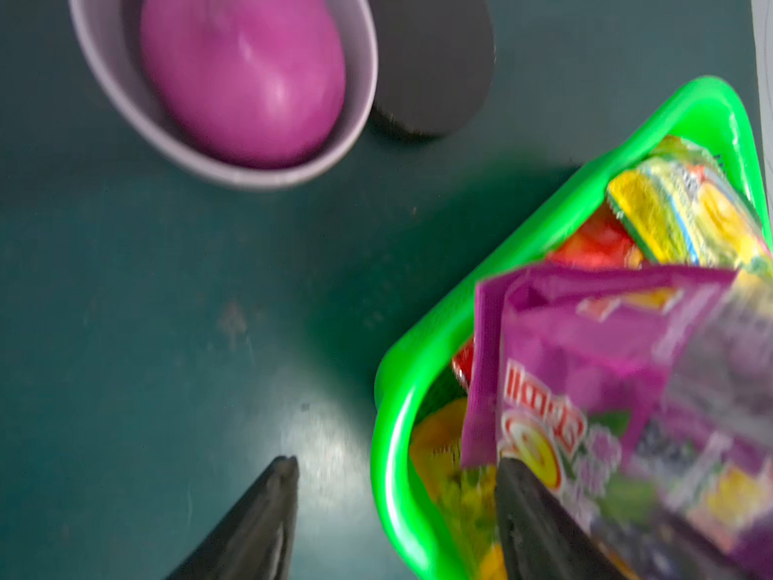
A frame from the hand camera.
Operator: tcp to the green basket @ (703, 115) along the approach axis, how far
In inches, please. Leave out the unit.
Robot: 8.3
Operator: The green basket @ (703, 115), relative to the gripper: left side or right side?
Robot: right
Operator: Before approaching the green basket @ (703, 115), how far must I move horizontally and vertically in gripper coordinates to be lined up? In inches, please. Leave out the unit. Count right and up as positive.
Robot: 8.8, 3.3
